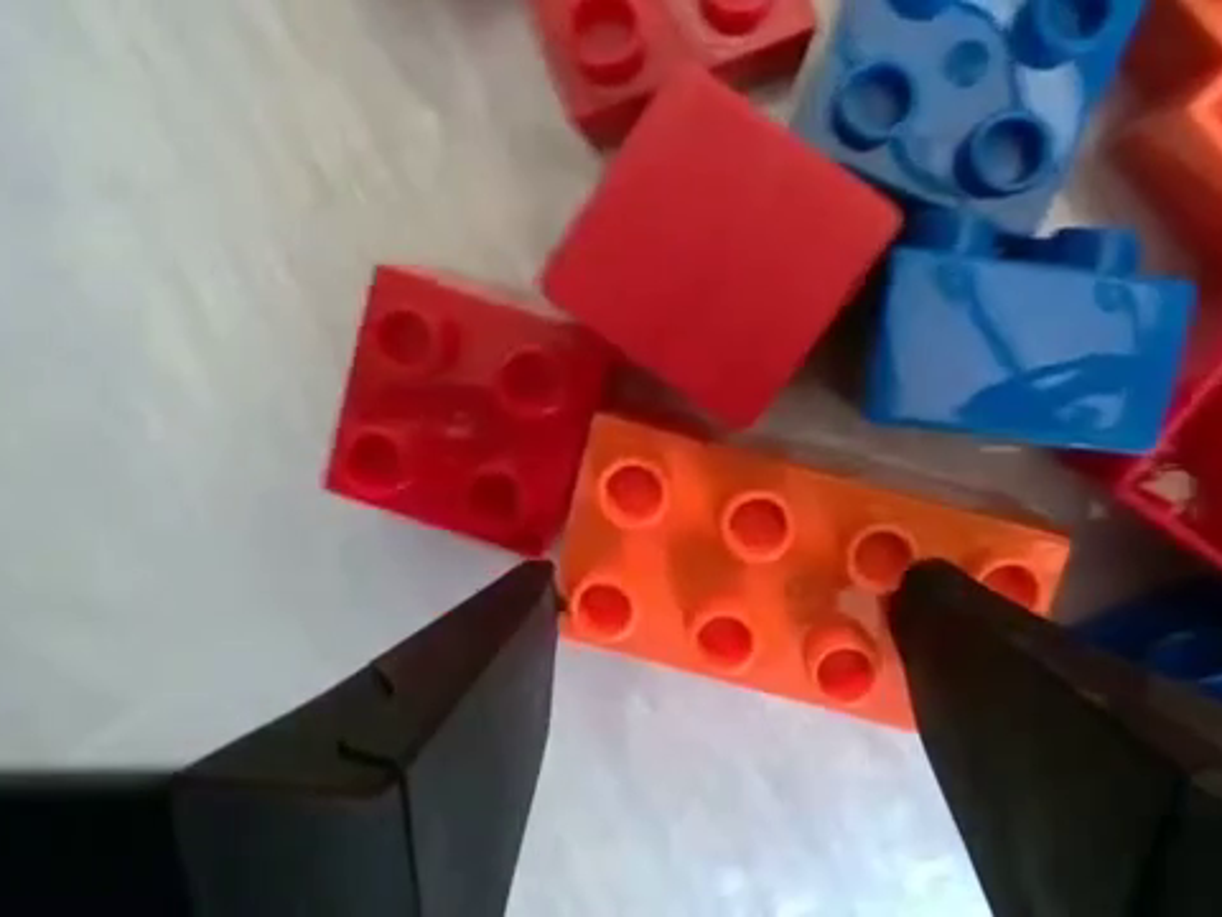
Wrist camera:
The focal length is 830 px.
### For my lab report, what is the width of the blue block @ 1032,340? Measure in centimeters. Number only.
3.0

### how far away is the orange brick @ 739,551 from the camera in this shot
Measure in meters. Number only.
0.103

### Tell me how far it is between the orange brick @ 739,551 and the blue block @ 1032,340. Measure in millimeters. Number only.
41

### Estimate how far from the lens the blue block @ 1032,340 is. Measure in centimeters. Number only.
8.5

